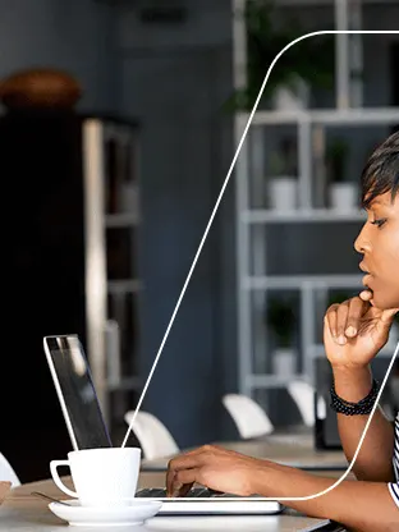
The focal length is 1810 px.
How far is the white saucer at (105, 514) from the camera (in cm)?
233.7
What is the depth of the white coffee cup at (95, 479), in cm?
237.3
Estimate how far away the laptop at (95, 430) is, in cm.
263.4
